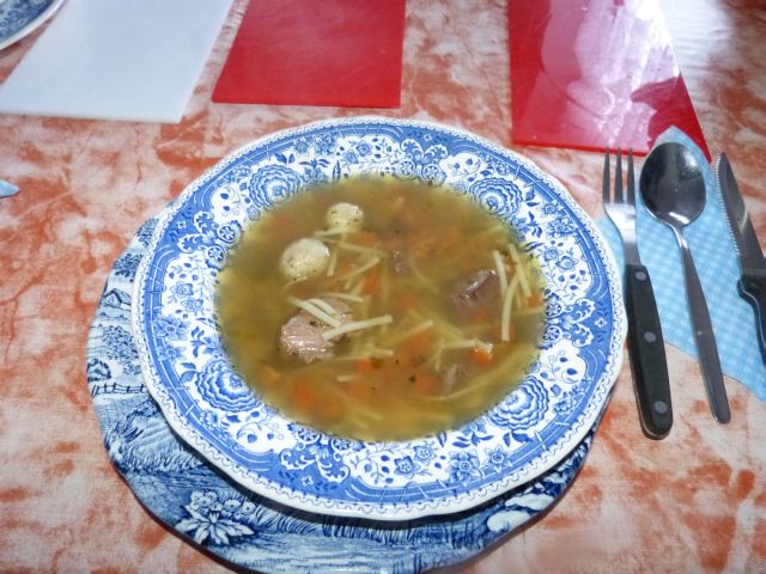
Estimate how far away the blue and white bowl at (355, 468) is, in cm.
28.0
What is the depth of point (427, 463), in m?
0.262
